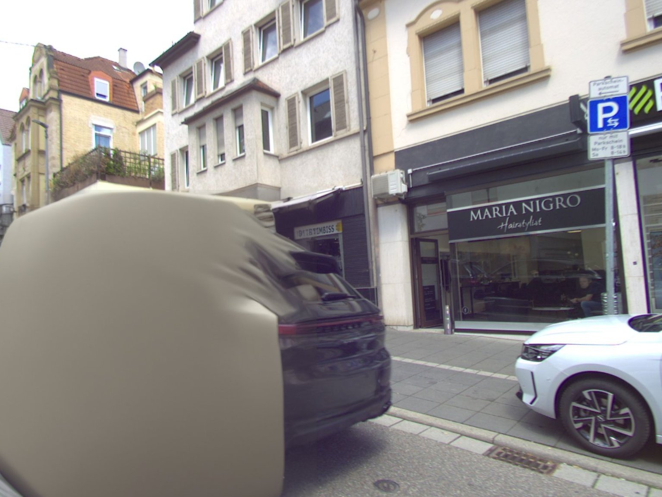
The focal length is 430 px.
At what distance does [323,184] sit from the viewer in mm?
11435

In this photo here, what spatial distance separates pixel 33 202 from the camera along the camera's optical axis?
84.3 feet

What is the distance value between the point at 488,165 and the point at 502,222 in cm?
113

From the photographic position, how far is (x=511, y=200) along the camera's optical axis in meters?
8.42

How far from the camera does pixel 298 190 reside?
12.0 metres

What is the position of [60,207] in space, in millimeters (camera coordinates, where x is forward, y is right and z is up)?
(24547, -15613, 2316)

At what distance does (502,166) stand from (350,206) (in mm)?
3698

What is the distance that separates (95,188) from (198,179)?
10.6 metres

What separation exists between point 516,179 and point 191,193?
11.4m

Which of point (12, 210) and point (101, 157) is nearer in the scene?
point (101, 157)

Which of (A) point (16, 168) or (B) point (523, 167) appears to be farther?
(A) point (16, 168)

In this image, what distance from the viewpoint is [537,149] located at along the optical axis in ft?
25.9

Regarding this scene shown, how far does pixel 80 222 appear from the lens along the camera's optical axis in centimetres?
2225

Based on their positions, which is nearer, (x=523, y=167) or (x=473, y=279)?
(x=523, y=167)

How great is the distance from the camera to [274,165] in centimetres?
1249

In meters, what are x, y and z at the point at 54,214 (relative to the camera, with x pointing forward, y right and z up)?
(25.17, -16.33, 1.98)

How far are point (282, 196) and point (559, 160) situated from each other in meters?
7.21

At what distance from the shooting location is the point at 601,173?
7980 millimetres

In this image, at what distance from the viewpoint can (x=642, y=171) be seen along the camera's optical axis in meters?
7.06

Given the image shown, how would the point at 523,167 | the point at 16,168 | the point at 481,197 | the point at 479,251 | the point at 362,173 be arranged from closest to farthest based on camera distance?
the point at 523,167, the point at 481,197, the point at 362,173, the point at 479,251, the point at 16,168

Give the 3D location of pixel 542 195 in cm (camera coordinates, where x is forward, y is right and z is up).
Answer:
(801, 392, 96)

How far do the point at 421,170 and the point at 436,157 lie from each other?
16.7 inches

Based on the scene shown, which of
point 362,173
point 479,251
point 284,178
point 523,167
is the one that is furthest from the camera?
point 479,251
